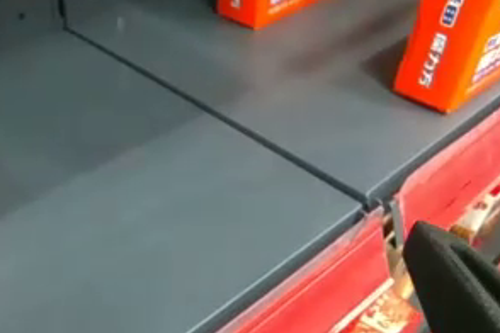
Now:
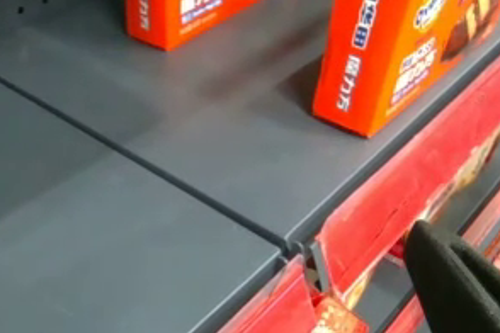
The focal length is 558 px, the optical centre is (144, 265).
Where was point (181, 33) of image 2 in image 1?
[269, 12]
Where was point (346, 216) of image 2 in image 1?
[423, 180]
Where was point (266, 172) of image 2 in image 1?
[348, 138]
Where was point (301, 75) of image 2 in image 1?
[383, 57]
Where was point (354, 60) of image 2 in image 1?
[441, 37]
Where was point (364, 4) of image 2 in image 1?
out of view
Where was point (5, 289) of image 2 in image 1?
[113, 219]
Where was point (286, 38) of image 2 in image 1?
[369, 23]
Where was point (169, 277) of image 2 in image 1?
[259, 219]
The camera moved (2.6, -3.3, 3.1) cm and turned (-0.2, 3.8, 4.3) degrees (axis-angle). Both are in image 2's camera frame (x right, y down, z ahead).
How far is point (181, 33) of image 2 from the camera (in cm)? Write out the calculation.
In image 1: (269, 12)
Lens distortion: small
Without the rotation = (269, 12) rotated by (0.2, -3.8, -4.3) degrees = (212, 5)
Disparity in x = 212 − 181 = 31 px
Pixels from centre = 212 − 144 = 68 px
Depth = (focal length × move right − pixels from centre × move ahead) / disparity = (558 × 2.6 − 68 × 3.1) / 31 = (1450.8 − 210.8) / 31 = 1240 / 31 = 40.0 cm
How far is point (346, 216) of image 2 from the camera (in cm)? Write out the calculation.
In image 1: (423, 180)
Lens distortion: small
Without the rotation = (423, 180) rotated by (0.2, -3.8, -4.3) degrees = (371, 162)
Disparity in y = 162 − 216 = -54 px
Pixels from centre = 162 − 265 = -103 px
Depth = (focal length × move down − pixels from centre × move ahead) / disparity = (558 × (-3.3) − (-103) × 3.1) / (-54) = (-1841.4 − (-319.3)) / (-54) = -1522.1 / (-54) = 28.2 cm
